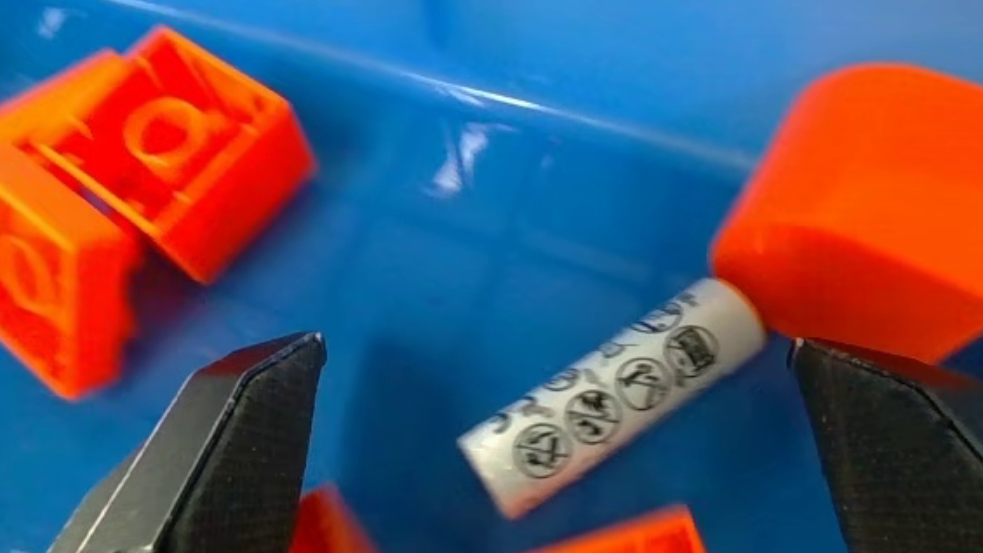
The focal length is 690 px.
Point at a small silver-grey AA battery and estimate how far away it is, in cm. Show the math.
Location: (547, 439)
Endpoints: (483, 481), (751, 305)
Span in the image = √((751 - 483)² + (481 - 305)²) = 321 px
True span ≈ 4.8 cm
Depth = focal length × true span / span in the image = 690 × 4.8 / 321 = 10.3 cm
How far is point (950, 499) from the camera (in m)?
0.067
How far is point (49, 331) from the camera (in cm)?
10.9
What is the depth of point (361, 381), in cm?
11.7
